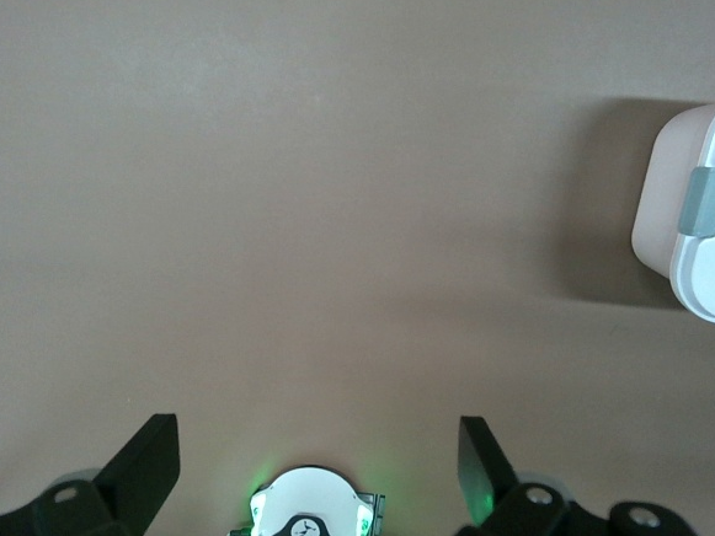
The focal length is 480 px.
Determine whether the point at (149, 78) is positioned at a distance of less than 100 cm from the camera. Yes
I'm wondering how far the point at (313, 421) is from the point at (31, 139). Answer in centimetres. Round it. Approximately 53 cm
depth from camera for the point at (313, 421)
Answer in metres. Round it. Approximately 0.69 m
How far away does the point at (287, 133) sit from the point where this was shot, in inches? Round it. Approximately 23 in
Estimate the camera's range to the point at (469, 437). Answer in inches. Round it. Approximately 5 in
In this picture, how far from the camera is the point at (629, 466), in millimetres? Approximately 677 mm
